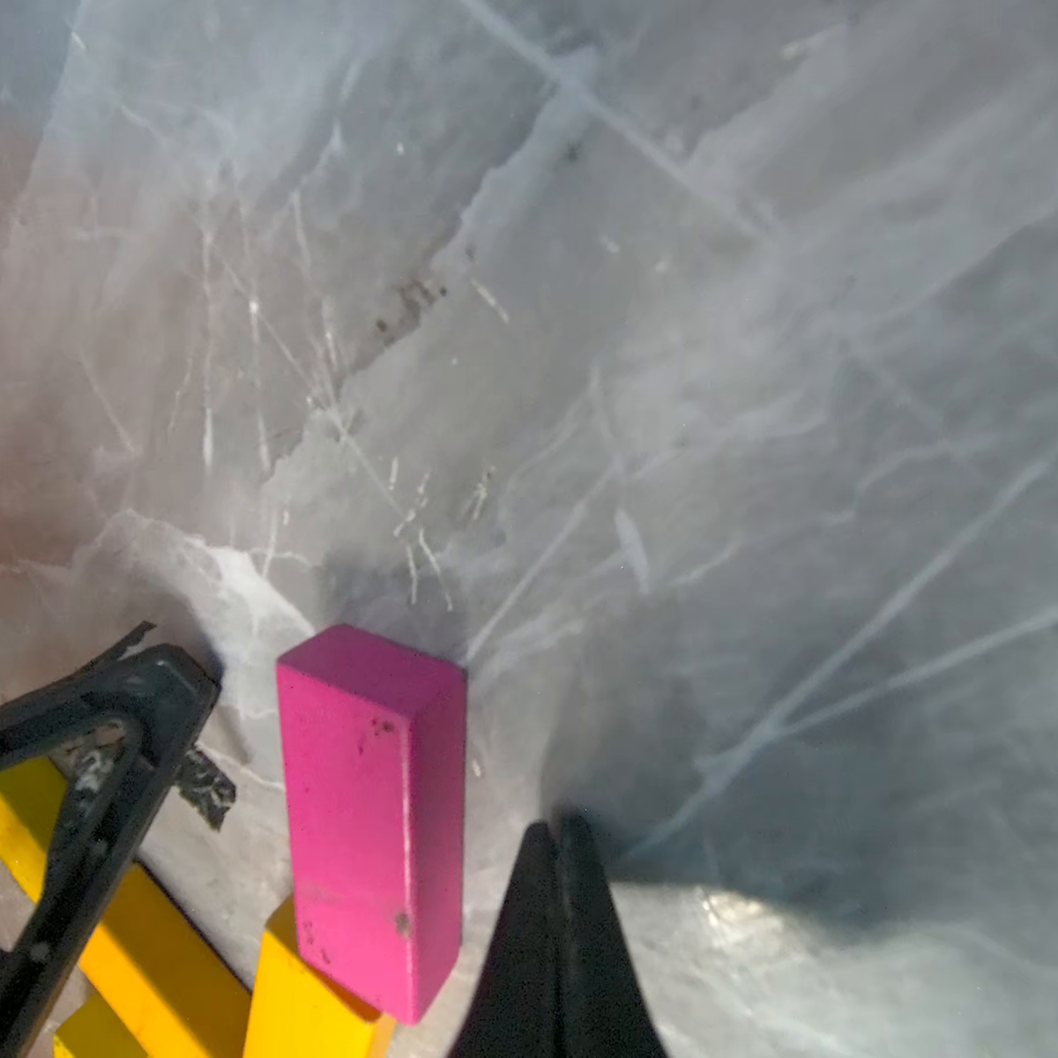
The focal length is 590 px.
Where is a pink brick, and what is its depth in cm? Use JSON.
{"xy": [374, 805], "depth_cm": 9.6}
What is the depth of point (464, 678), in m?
0.098
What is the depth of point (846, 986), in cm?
8.1
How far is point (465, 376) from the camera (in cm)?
8.5
